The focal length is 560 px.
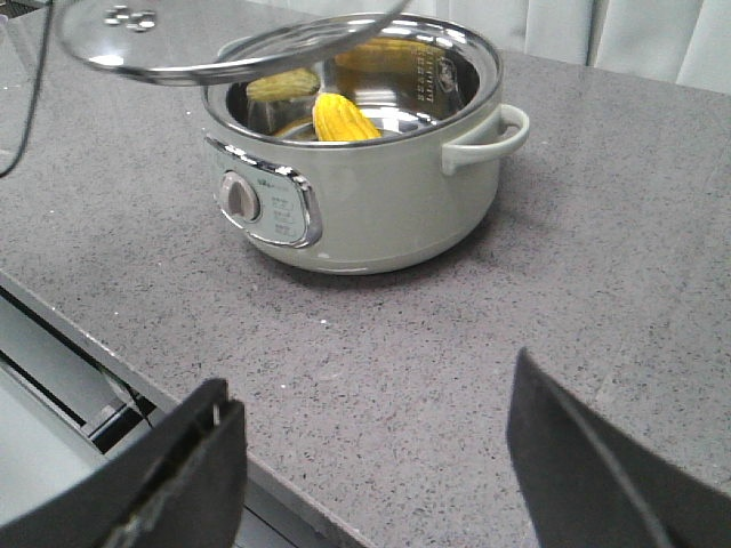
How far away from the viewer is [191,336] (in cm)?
43.4

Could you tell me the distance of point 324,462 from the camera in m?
0.35

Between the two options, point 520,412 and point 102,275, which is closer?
point 520,412

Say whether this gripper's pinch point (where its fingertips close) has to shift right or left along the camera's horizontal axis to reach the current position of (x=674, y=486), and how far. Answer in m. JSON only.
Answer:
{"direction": "right", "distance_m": 0.036}

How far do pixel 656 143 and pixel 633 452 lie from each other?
59.0cm

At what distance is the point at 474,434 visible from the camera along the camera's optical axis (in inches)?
13.99

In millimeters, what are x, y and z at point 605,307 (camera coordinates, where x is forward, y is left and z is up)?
(426, -183, -35)

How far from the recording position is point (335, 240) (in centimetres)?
41.3

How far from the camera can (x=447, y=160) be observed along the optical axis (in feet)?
1.27

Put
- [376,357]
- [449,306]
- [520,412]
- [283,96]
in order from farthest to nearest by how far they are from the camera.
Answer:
1. [283,96]
2. [449,306]
3. [376,357]
4. [520,412]

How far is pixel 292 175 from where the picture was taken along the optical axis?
383 mm

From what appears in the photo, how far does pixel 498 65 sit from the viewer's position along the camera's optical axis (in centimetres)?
42.2

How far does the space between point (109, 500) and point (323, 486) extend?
28.5 cm

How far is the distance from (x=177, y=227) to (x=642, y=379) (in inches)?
16.18

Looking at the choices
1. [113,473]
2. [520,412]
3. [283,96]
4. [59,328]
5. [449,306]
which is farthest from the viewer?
[283,96]

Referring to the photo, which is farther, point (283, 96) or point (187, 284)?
point (283, 96)

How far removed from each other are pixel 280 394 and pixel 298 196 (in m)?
0.14

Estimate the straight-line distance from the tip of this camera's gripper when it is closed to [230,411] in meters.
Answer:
0.03

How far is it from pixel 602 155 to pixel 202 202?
407mm

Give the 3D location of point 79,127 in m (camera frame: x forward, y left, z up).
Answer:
(0.701, 0.349, 0.165)

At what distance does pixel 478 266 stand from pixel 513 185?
4.88 inches

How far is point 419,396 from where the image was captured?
37.8 cm

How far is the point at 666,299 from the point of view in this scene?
0.43 meters

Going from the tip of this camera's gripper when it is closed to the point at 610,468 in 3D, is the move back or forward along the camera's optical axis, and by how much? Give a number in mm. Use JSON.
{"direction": "back", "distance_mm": 40}

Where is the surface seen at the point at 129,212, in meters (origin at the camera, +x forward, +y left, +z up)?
(0.560, 0.230, 0.047)

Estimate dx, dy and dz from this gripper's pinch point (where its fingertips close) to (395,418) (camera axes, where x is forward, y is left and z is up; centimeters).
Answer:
(25.1, -1.9, -7.1)

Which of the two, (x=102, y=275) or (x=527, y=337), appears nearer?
(x=527, y=337)
